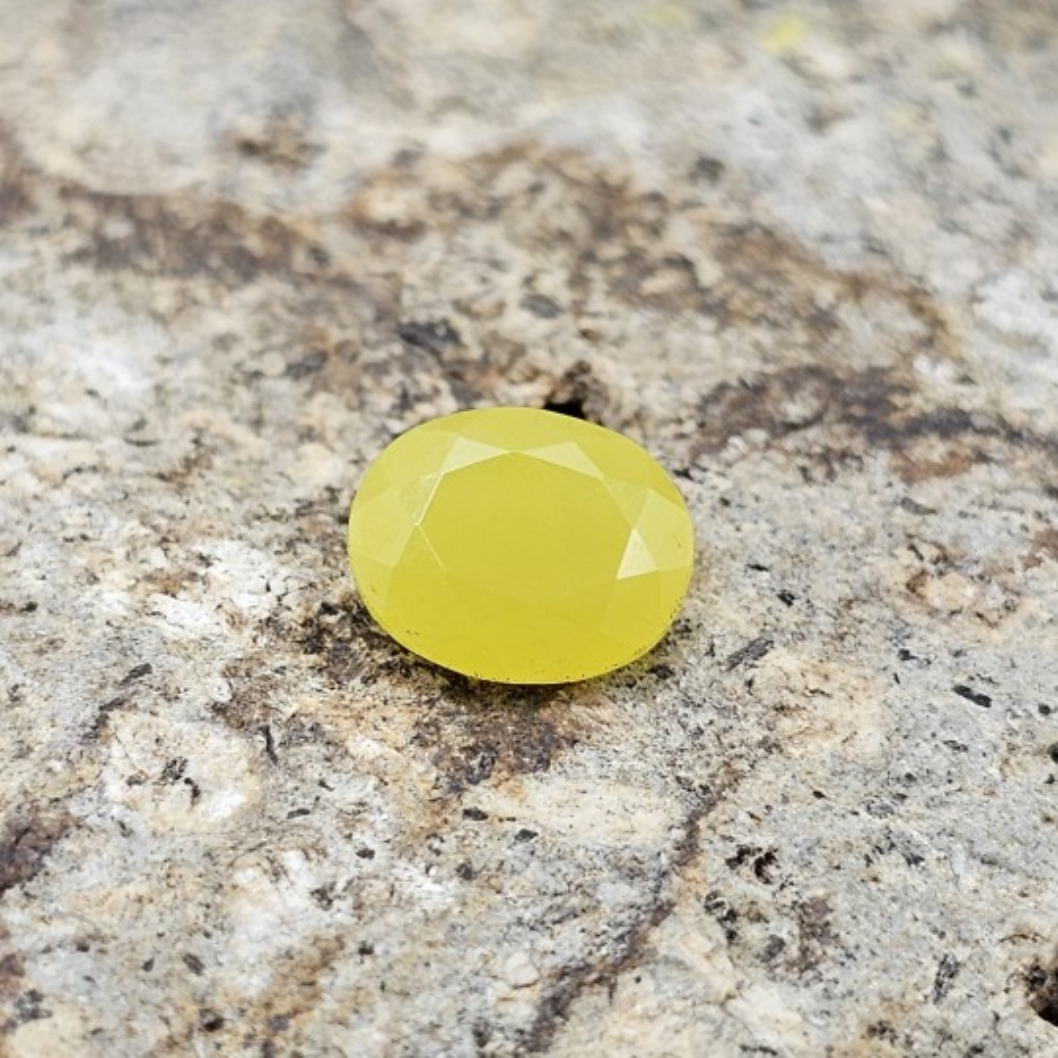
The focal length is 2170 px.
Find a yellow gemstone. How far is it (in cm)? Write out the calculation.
Pixel: (522, 545)
Edge pixels: (349, 522), (690, 569)
Apparent size = sqrt((690 - 349)^2 + (569 - 522)^2) = 344 px
Physical size ≈ 1.2 cm
Distance = focal length * physical size / apparent size = 2170 * 1.2 / 344 = 7.6 cm
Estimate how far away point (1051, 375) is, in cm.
8.8
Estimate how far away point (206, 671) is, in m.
0.076
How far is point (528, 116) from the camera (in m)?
0.099
